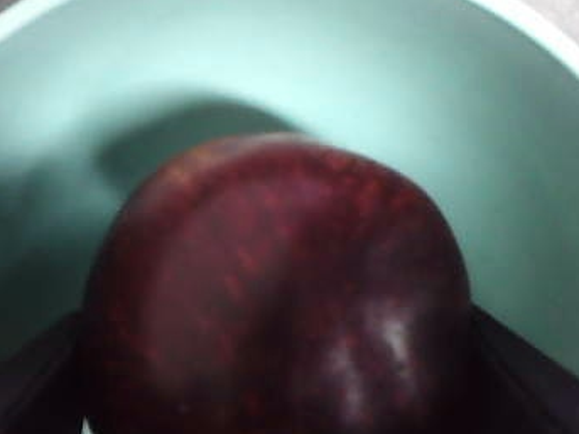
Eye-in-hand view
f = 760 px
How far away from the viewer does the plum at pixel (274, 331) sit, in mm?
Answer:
95 millimeters
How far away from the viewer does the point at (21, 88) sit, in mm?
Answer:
112 millimeters
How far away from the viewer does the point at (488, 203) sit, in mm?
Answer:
138 millimeters
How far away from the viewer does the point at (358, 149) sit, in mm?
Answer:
152 millimeters
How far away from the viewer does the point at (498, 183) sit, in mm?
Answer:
134 millimeters
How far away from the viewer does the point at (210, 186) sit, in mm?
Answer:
102 millimeters
